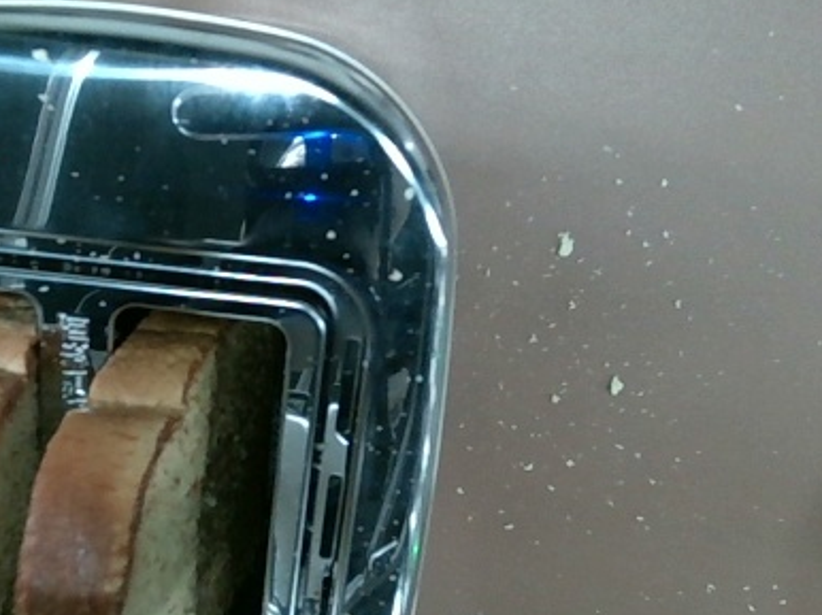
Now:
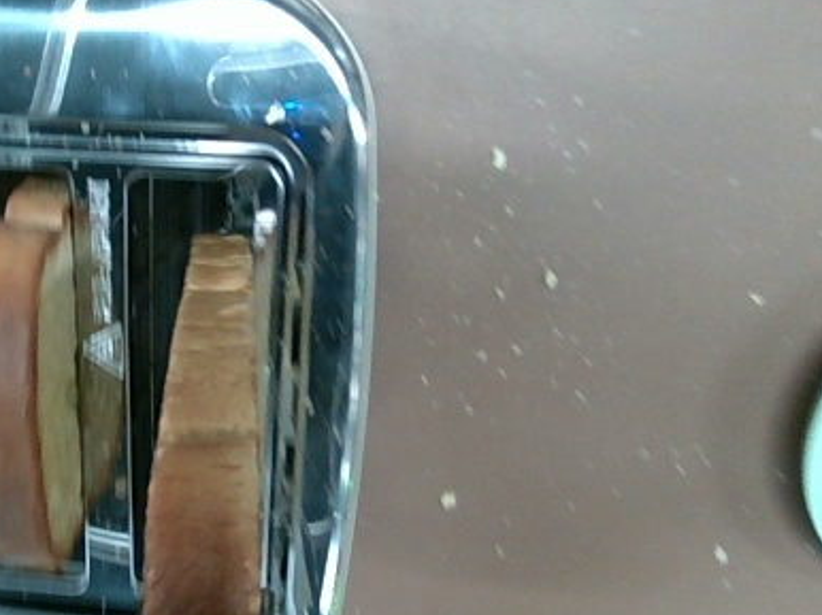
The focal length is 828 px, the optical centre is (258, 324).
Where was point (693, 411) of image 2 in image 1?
[771, 544]
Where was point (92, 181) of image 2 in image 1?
[67, 314]
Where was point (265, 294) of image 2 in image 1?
[294, 475]
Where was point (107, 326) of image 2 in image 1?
hidden
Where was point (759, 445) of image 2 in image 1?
out of view
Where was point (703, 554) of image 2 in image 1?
out of view
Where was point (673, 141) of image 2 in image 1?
[774, 236]
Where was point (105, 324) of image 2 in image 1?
hidden
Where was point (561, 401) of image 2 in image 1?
[617, 523]
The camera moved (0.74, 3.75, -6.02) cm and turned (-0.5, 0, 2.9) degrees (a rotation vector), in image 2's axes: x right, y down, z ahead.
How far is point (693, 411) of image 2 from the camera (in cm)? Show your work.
Match in image 1: (771, 544)
Lens distortion: small
Corrected for the turn = (771, 544) rotated by (0.5, 0, -2.9) degrees = (780, 510)
Disparity in y = 510 − 411 = 99 px
Pixels from centre = 510 − 324 = 186 px
Depth = (focal length × move down − pixels from centre × move ahead) ÷ disparity = (828 × 3.75 − 186 × (-6.02)) ÷ 99 = (3105 − (-1119.72)) ÷ 99 = 4224.72 ÷ 99 = 42.7 cm
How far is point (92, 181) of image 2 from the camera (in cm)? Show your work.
Match in image 1: (67, 314)
Lens distortion: small
Corrected for the turn = (67, 314) rotated by (0.5, 0, -2.9) degrees = (67, 316)
Disparity in y = 316 − 181 = 135 px
Pixels from centre = 316 − 324 = -8 px
Depth = (focal length × move down − pixels from centre × move ahead) ÷ disparity = (828 × 3.75 − (-8) × (-6.02)) ÷ 135 = (3105 − 48.16) ÷ 135 = 3056.84 ÷ 135 = 22.6 cm
